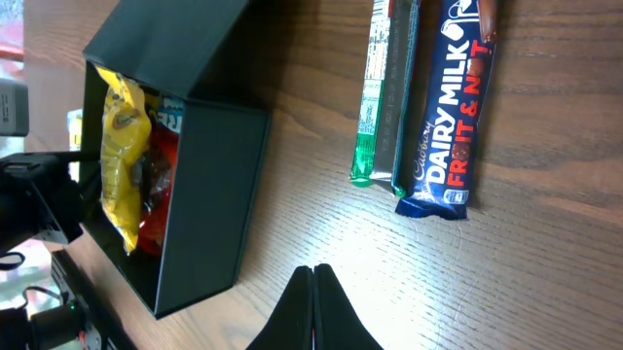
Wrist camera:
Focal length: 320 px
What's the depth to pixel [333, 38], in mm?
229mm from the camera.
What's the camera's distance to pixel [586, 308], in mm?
Roughly 150mm.
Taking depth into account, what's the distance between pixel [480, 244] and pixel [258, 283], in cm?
They're about 19.7cm apart.
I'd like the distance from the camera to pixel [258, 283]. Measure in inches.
I'd say 11.6in.
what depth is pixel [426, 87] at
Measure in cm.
I'd say 18.8cm.
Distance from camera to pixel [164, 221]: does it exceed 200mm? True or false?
true
